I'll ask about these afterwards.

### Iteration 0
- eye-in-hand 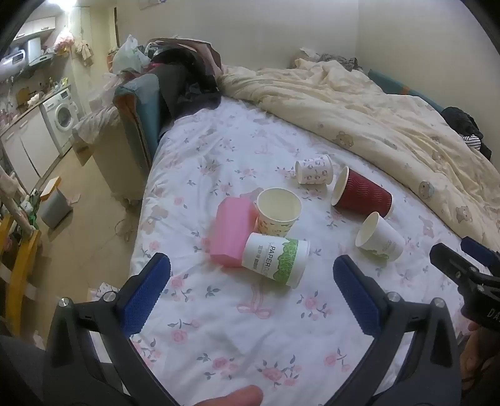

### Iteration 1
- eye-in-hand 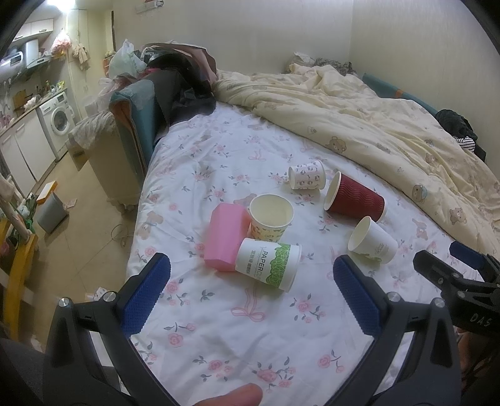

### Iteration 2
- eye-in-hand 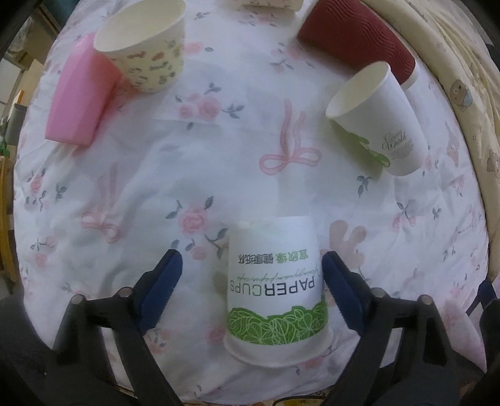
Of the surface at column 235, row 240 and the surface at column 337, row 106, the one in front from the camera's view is the surface at column 235, row 240.
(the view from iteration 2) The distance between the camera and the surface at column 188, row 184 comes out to 13.5 centimeters.
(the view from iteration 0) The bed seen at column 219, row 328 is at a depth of 21.0 centimeters.
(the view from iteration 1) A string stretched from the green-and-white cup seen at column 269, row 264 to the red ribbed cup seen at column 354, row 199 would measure 22.1 centimeters.
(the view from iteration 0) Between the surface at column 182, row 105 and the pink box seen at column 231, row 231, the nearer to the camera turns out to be the pink box seen at column 231, row 231.
